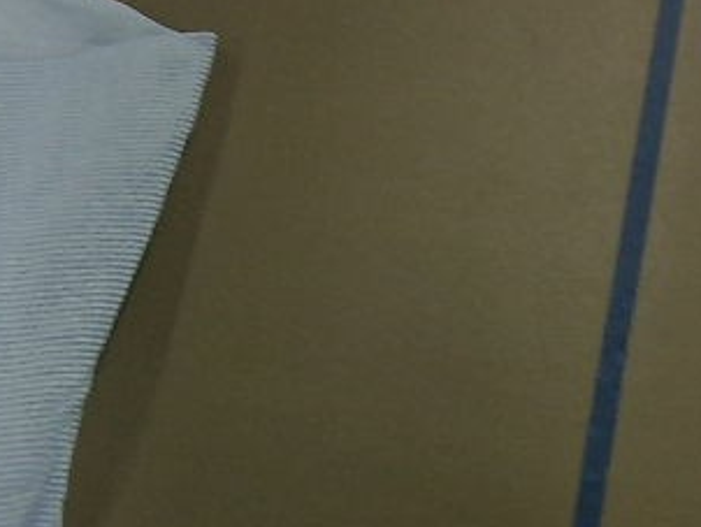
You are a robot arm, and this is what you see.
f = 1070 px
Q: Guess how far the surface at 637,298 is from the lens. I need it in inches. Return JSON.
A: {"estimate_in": 16.0}
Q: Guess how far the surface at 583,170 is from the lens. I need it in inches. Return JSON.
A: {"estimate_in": 16.8}
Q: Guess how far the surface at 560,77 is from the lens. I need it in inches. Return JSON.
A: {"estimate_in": 17.3}
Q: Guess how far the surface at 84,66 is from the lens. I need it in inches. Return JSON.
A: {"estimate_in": 17.3}
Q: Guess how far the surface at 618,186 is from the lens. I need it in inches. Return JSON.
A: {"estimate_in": 16.7}
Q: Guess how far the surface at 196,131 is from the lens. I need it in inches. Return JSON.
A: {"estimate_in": 17.0}
